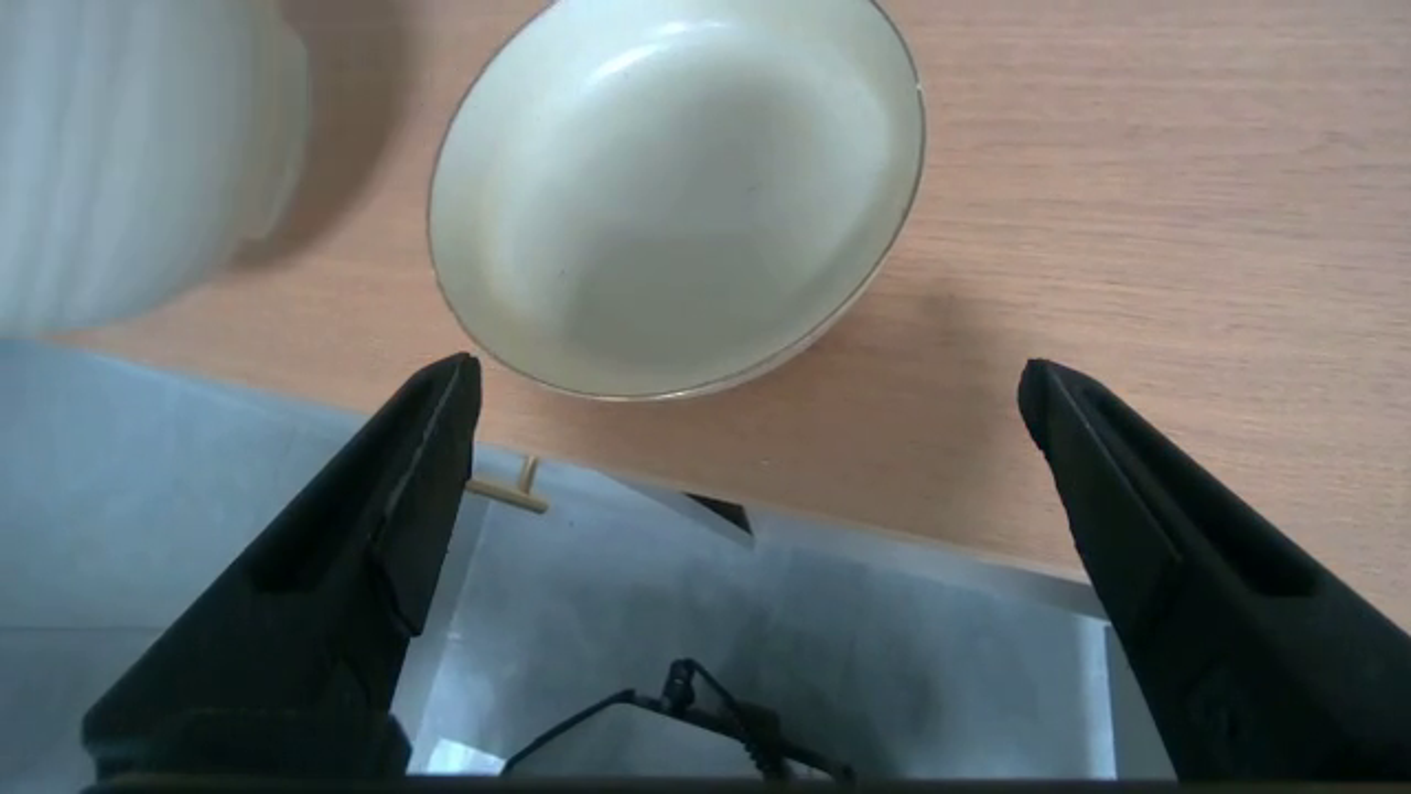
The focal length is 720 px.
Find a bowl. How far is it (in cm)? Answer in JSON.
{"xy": [677, 166], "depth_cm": 24.2}
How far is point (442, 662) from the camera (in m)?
1.054
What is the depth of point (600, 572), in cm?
101.8
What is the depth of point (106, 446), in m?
0.568
